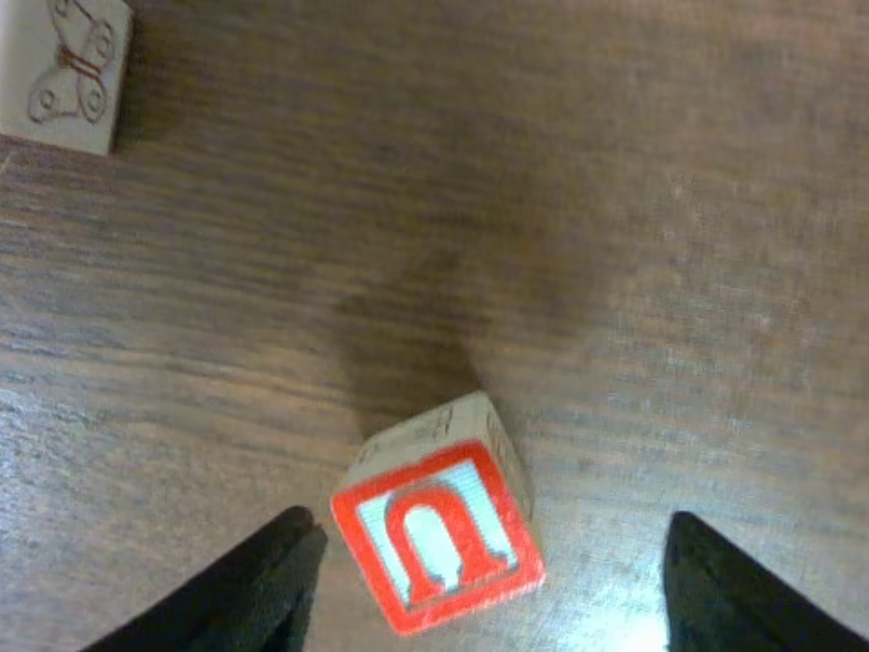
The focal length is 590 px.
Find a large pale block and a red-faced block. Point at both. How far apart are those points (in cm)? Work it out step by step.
Large pale block: pixel (19, 60), depth ≈ 9.5 cm
Red-faced block: pixel (433, 497), depth ≈ 10.9 cm
Offset across the image ≈ 10.0 cm
Depth offset = 10.9 - 9.5 = 1.4 cm
Total distance = √(offset across the image² + depth offset²) = √(10.0² + 1.4²) = 10.1 cm
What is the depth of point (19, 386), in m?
0.134
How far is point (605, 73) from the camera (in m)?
0.125
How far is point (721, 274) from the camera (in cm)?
13.1
